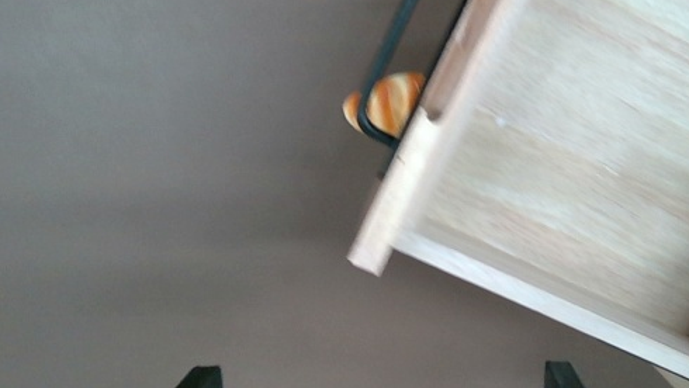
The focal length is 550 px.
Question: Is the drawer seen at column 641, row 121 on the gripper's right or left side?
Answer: Right.

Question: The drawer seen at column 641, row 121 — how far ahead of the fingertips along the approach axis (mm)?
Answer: 235 millimeters.

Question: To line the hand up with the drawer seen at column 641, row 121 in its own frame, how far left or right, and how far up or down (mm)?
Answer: Right by 172 millimeters / up by 50 millimeters.

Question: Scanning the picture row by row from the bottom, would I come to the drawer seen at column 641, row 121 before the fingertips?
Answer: No.

